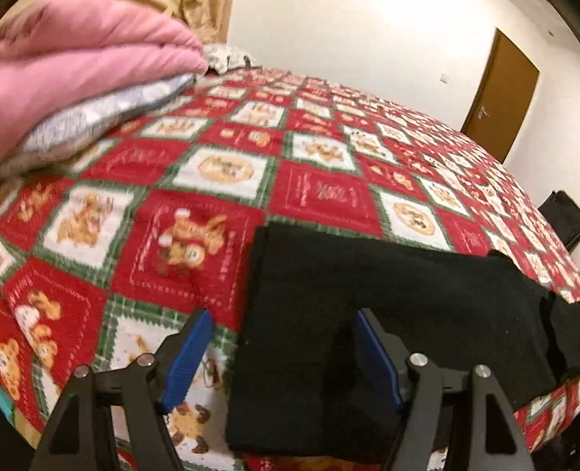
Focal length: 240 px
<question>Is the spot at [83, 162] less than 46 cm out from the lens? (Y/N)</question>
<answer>Y</answer>
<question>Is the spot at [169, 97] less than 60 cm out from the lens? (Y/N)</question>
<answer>Y</answer>
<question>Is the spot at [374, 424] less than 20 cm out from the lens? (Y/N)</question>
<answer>Y</answer>
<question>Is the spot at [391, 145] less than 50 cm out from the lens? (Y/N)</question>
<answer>Y</answer>
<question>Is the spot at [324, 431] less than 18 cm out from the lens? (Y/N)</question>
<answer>Y</answer>
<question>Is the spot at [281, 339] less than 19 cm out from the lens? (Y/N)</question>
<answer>Y</answer>
